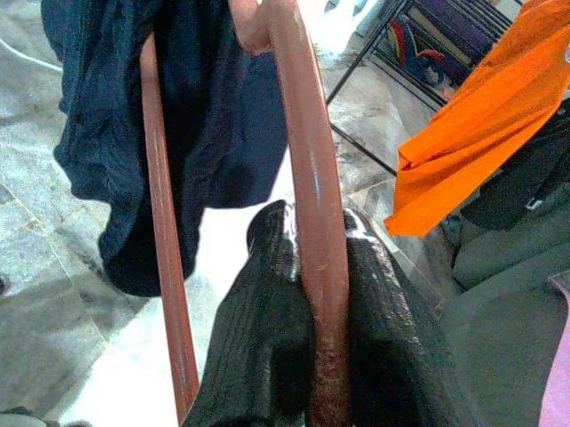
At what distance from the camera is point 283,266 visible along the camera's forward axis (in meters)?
0.066

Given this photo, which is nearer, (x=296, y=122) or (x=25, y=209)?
(x=296, y=122)

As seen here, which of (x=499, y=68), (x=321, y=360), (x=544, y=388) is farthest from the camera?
(x=499, y=68)

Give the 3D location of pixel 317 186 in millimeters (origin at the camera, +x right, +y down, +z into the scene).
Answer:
(6, -4, 65)

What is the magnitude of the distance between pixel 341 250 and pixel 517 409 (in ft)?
2.316

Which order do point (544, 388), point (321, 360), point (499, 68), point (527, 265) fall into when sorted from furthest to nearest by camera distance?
1. point (527, 265)
2. point (499, 68)
3. point (544, 388)
4. point (321, 360)

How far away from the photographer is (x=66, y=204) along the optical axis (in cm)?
79.3

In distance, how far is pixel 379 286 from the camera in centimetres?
6.3

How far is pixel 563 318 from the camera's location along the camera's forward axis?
64.6 cm

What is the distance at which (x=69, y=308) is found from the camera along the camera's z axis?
2.289 feet

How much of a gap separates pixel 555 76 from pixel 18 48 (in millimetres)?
1216

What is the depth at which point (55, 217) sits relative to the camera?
769 mm

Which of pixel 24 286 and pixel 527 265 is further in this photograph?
pixel 527 265

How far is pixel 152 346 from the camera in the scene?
72.6 cm

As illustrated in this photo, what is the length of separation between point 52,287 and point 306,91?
2.627ft

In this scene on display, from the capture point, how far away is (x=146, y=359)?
70.9cm

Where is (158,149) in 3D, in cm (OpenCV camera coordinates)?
(-5.4, -2.6, 15.7)

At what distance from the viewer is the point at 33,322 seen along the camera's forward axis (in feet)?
2.176

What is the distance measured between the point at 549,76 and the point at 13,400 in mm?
1061

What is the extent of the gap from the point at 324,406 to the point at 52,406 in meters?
0.750

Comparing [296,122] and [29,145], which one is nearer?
[296,122]

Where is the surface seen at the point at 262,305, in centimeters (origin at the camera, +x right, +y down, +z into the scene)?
(-0.4, 1.6, 5.9)

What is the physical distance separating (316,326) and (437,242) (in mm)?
1326
